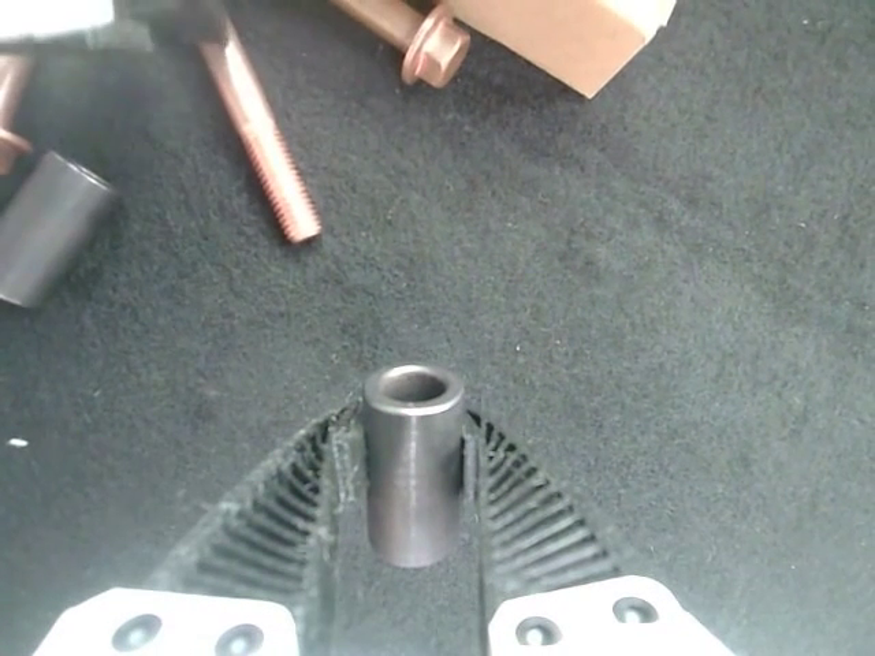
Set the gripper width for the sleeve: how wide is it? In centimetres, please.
1.8
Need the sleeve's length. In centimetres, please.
3.9
